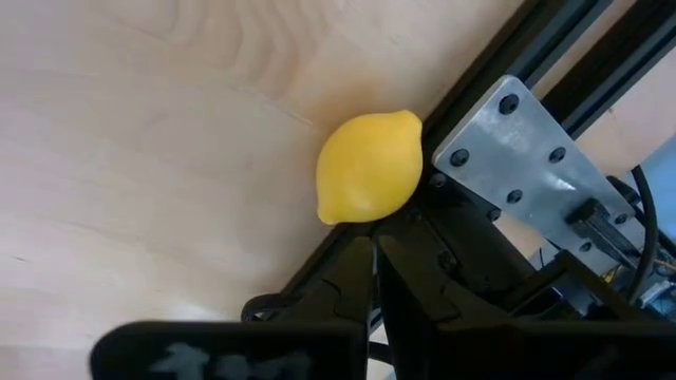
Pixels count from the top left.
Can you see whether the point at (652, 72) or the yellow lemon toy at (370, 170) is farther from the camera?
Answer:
The point at (652, 72).
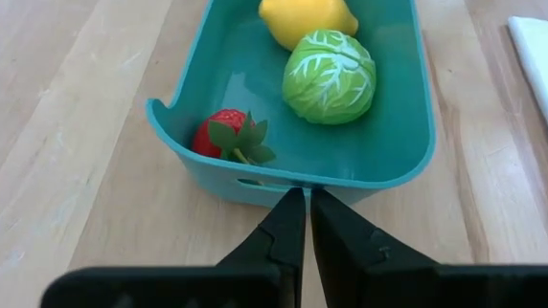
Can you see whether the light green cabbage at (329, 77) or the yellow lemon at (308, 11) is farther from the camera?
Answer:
The yellow lemon.
